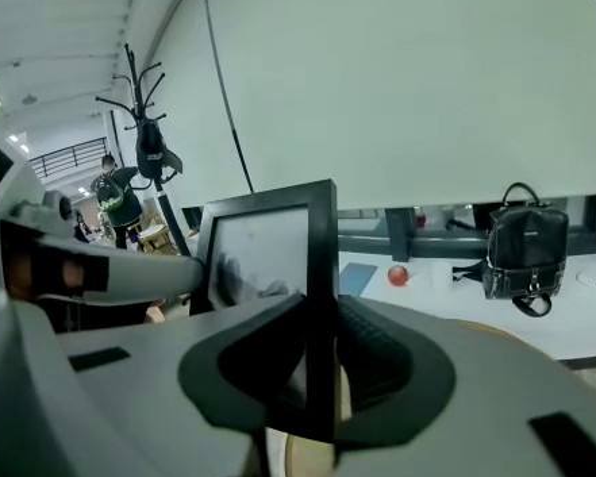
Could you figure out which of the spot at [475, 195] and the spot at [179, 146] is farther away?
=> spot at [179, 146]
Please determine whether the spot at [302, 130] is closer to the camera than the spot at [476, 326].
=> No.
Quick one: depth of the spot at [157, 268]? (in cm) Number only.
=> 11.2
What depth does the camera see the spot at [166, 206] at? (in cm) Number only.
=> 95.0
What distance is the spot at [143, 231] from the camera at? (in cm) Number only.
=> 193.0
